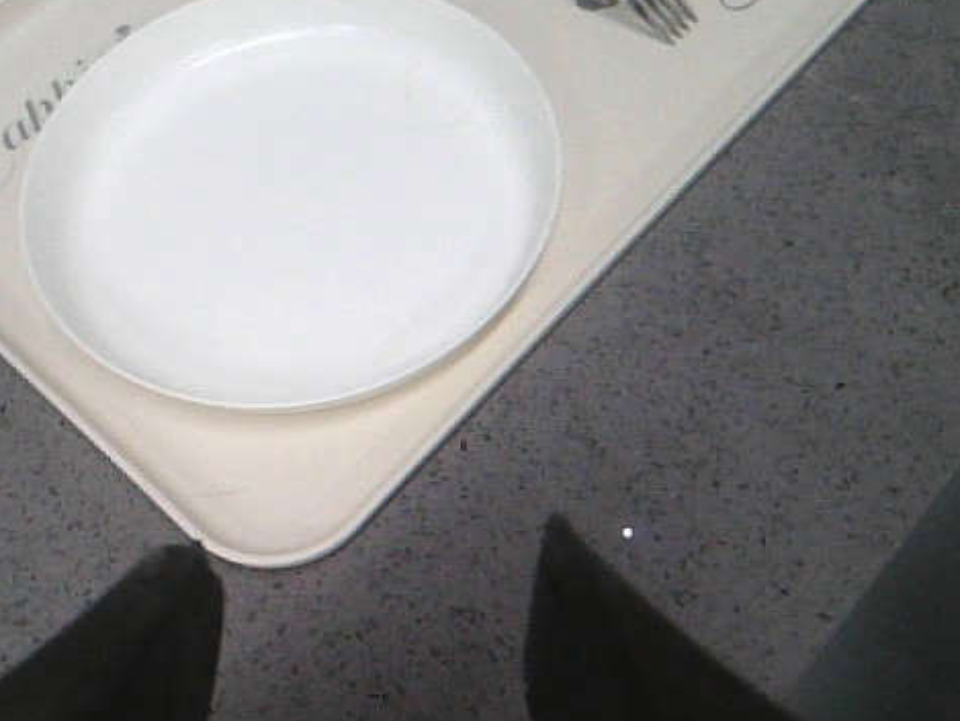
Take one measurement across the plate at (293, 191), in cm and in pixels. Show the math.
True span ≈ 18.4 cm
Edge pixels: (23, 193), (557, 193)
Span in the image = 557 - 23 = 534 px
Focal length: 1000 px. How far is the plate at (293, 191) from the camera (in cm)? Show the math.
Depth = focal length * true span / span in the image = 1000 * 18.4 / 534 = 34.5 cm
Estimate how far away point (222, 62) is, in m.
0.390
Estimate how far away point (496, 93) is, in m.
0.363
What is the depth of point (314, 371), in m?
0.321
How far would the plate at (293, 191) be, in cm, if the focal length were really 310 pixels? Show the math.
Depth = focal length * true span / span in the image = 310 * 18.4 / 534 = 10.7 cm
